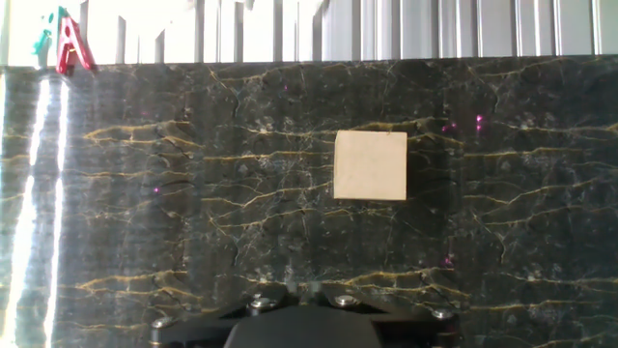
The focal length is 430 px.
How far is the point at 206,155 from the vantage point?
43.5cm

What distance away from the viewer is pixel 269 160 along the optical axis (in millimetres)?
434

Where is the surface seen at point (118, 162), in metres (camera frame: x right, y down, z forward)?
(-0.192, -0.007, 0.435)

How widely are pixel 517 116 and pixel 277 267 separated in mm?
279

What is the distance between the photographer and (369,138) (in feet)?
1.228

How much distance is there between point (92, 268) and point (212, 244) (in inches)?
4.68

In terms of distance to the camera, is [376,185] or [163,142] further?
[163,142]

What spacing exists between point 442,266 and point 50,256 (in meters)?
0.381

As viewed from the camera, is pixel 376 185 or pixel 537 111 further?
pixel 537 111

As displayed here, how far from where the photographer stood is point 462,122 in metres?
0.435

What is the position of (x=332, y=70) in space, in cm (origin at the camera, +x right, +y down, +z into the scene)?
(2.1, -10.1, 44.1)

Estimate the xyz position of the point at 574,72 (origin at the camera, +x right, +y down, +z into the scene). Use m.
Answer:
(0.262, -0.097, 0.438)

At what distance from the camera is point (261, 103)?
43.9cm

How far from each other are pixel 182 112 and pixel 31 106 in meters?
0.153

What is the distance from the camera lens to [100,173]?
1.423 ft

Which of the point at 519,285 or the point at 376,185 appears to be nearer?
the point at 376,185

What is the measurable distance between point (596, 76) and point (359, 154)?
0.263 m

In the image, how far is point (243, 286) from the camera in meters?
0.423

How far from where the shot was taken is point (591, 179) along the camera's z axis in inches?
16.88

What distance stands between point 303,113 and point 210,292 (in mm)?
197

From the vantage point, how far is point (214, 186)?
43.2 cm
